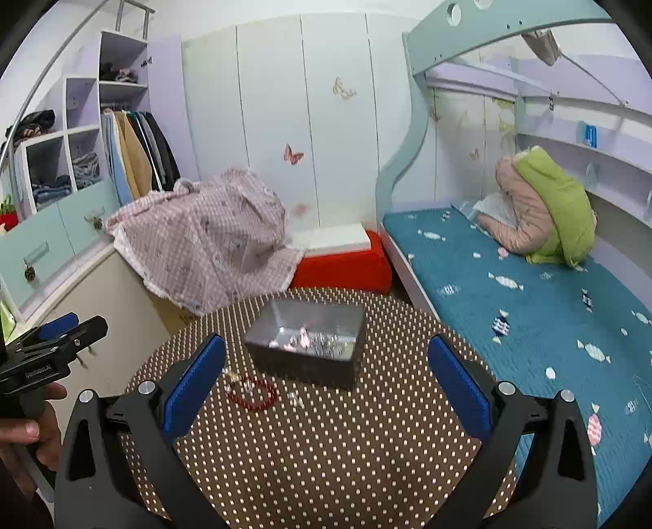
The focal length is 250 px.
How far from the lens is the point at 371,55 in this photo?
3.571ft

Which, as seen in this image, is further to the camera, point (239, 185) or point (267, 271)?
point (267, 271)

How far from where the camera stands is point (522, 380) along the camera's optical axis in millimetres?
467

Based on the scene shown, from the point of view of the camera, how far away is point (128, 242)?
83.1 cm

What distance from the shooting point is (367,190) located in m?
1.523

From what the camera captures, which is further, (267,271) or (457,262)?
(267,271)

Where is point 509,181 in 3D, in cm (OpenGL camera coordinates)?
(95.6, 43.7, -99.8)

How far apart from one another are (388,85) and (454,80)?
44.8cm

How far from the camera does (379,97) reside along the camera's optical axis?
1229 millimetres

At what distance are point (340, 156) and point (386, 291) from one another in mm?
858

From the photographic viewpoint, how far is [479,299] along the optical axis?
0.790m

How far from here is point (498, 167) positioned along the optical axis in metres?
1.078

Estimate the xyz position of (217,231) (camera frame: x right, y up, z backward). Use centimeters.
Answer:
(-42.0, 13.2, -90.9)

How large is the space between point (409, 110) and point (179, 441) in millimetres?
1718

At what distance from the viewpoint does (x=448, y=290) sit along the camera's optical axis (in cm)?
85.7

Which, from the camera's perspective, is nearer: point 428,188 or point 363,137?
point 363,137

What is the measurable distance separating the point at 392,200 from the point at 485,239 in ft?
2.100

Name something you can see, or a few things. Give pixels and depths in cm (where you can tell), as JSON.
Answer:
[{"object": "red stool", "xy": [342, 265], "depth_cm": 136.6}, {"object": "blue candy-print bed", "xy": [529, 309], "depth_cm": 67.8}, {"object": "red bead bracelet", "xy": [252, 396]}, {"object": "round polka-dot table", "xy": [346, 456], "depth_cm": 21.1}, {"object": "dark open box", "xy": [309, 346]}]
